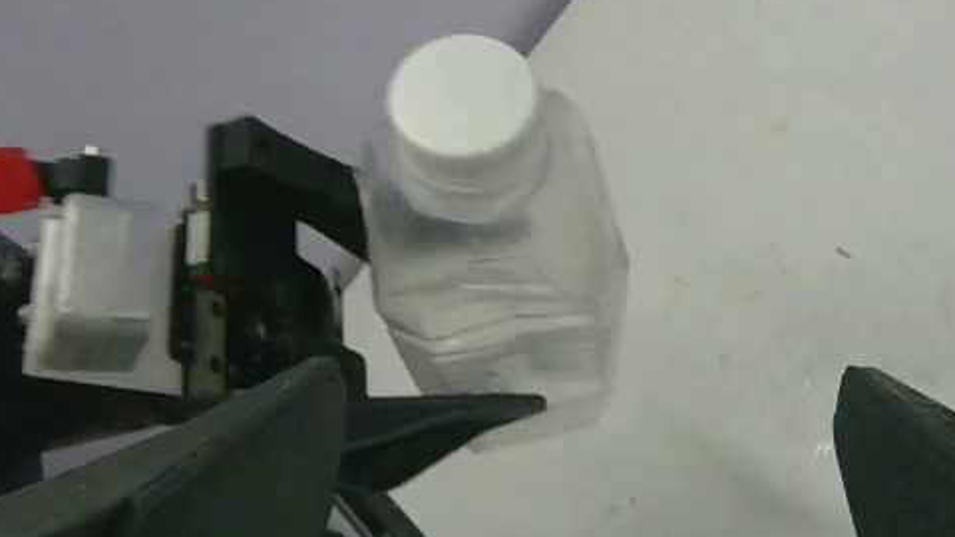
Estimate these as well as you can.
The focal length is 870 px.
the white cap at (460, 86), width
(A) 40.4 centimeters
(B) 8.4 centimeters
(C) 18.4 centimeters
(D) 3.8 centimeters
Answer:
(D)
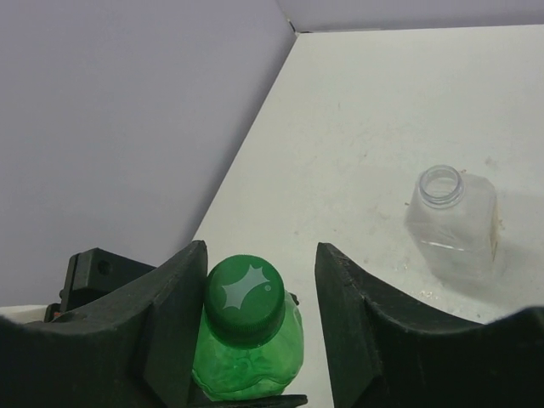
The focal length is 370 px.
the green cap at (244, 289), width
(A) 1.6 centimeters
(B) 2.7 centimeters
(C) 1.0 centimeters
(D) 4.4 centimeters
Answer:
(B)
